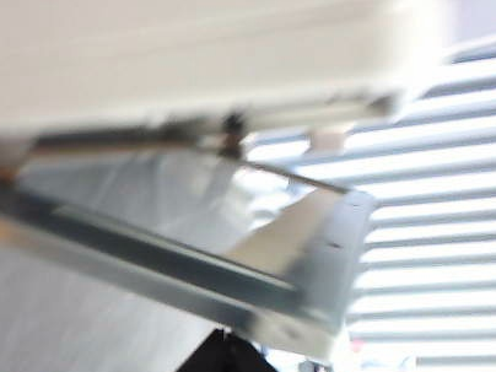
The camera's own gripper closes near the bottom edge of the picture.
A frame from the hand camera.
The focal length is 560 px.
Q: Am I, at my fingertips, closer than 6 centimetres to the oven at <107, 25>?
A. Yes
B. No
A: B
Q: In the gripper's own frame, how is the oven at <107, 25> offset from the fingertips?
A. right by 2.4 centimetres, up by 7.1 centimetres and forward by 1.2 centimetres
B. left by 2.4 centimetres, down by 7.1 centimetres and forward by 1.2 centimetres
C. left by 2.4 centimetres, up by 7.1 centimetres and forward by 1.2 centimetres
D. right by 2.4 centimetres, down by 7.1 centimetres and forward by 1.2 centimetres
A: C
